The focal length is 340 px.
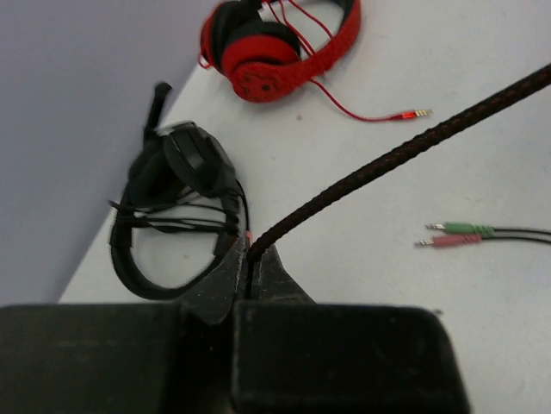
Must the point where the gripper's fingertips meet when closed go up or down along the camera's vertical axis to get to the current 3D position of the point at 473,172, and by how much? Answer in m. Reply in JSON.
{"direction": "up", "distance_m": 0.049}

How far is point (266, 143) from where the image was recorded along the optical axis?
39.7 centimetres

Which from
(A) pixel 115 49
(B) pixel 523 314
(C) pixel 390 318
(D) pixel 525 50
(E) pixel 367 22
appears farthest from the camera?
(A) pixel 115 49

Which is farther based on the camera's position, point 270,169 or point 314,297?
point 270,169

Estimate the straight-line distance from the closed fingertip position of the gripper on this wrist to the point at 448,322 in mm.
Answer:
190

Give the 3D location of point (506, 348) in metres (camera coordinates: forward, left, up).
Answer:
(0.234, -0.167, -0.096)

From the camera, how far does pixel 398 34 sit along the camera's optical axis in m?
0.365

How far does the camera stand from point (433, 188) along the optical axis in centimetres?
29.3

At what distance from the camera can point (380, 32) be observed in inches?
14.80

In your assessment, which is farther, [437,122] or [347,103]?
[347,103]

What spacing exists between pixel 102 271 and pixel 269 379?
0.480 metres

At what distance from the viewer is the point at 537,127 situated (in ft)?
0.893

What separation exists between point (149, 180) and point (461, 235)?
31.2cm

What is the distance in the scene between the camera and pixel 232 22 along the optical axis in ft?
1.252

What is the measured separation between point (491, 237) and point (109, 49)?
0.460 meters

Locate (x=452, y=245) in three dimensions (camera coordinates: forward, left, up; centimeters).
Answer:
(27.1, -14.8, -2.8)

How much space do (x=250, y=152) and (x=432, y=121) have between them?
0.196 m

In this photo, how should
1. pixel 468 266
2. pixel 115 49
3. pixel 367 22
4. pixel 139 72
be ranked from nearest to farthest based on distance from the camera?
pixel 468 266 → pixel 367 22 → pixel 115 49 → pixel 139 72

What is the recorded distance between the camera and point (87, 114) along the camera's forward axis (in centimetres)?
42.5

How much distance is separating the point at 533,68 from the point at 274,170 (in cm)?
25.2

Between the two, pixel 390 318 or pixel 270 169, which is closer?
pixel 390 318

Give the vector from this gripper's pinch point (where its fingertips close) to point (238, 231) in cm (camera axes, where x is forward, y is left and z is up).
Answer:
(20.5, 2.7, -0.5)

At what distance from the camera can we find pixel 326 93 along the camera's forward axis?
370 mm

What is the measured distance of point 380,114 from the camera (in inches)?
13.44

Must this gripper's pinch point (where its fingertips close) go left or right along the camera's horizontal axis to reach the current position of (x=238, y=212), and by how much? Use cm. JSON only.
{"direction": "left", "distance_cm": 2.7}

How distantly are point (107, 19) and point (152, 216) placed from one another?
0.244m

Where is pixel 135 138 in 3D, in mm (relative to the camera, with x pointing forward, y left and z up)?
(488, 194, 104)
